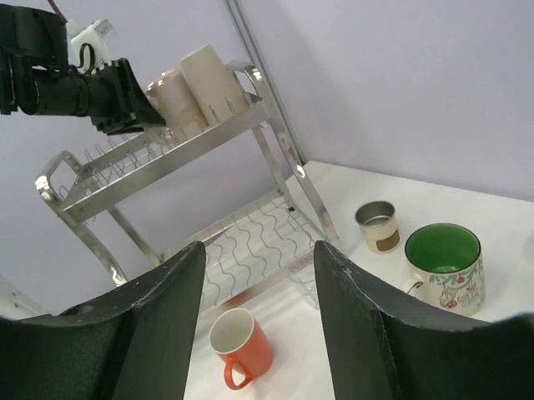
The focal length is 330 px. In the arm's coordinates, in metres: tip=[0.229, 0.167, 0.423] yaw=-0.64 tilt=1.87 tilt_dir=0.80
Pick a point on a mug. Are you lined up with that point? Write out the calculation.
Mug: at (251, 358)
Where the gripper would land if it went straight down: below the picture
Offset right in the picture ≈ -0.159 m
Offset up in the picture ≈ 0.196 m
Picture right, in the arm's axes = (cos(yaw), sin(yaw)) = (cos(-0.64), sin(-0.64)) = (0.802, -0.597)
Picture up, in the arm's axes = (-sin(yaw), cos(yaw)) = (0.597, 0.802)
Move = offset right × picture right + offset up × picture up = -0.159 × (0.802, -0.597) + 0.196 × (0.597, 0.802) = (-0.011, 0.252) m
New position = tip + move = (0.229, 0.167) + (-0.011, 0.252) = (0.218, 0.419) m
Length of the move = √((-0.011)² + 0.252²) = 0.252 m
Lined up (within 0.02 m)? 0.252 ≥ 0.02, so no
